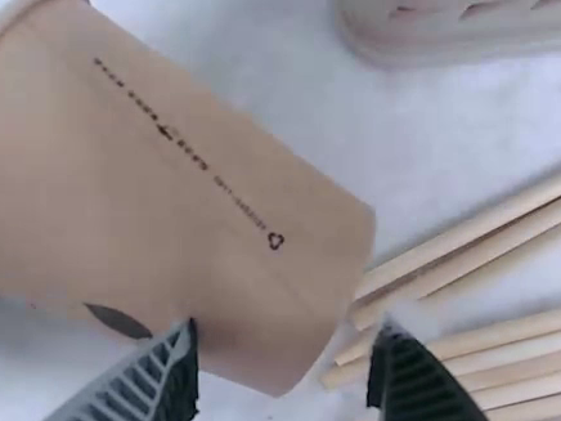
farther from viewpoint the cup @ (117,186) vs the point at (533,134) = The point at (533,134)
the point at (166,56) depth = 174 millimetres
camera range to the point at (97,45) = 112 millimetres
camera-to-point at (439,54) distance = 172 millimetres
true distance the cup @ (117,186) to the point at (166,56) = 76 millimetres
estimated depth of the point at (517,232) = 169 millimetres
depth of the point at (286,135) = 173 millimetres
